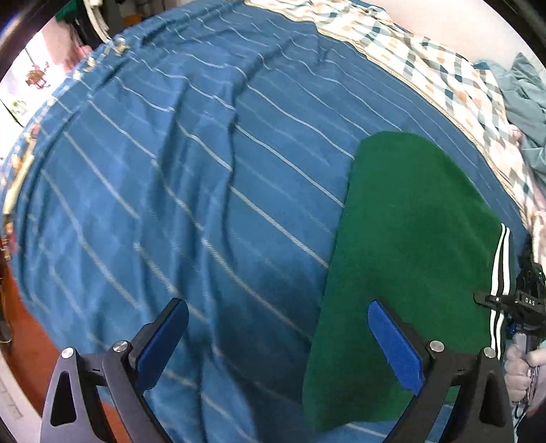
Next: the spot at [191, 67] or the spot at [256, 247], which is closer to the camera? the spot at [256, 247]
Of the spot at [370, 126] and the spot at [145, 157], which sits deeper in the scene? the spot at [370, 126]
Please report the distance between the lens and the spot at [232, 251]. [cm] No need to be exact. 20 centimeters
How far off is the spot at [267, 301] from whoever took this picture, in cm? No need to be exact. 19 centimeters
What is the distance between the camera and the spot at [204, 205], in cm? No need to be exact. 21 centimeters
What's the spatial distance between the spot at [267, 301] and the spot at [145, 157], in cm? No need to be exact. 21 centimeters
